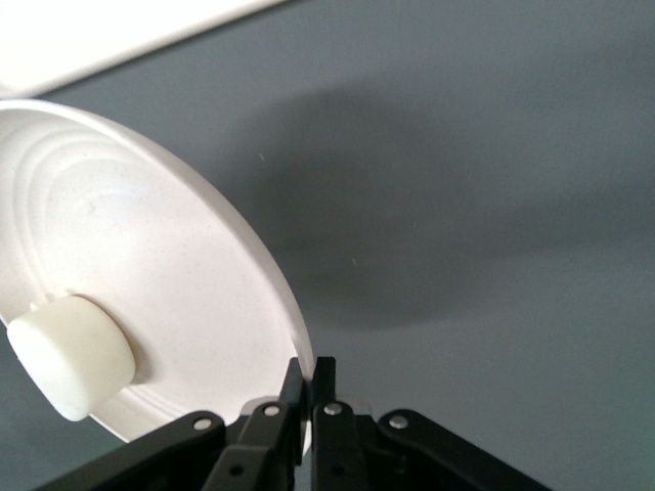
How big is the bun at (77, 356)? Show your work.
True span: about 5.3 cm
Endpoints: (40, 306), (109, 398)
Span in the image = sqrt((109 - 40)^2 + (398 - 306)^2) = 115 px
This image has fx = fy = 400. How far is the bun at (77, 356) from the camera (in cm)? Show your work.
Depth = focal length * true span / span in the image = 400 * 5.3 / 115 = 18.4 cm
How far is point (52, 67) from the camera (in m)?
0.281
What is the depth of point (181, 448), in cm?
10.0
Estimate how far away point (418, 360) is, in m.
0.371
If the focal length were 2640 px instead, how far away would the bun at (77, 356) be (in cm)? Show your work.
Depth = focal length * true span / span in the image = 2640 * 5.3 / 115 = 121.7 cm
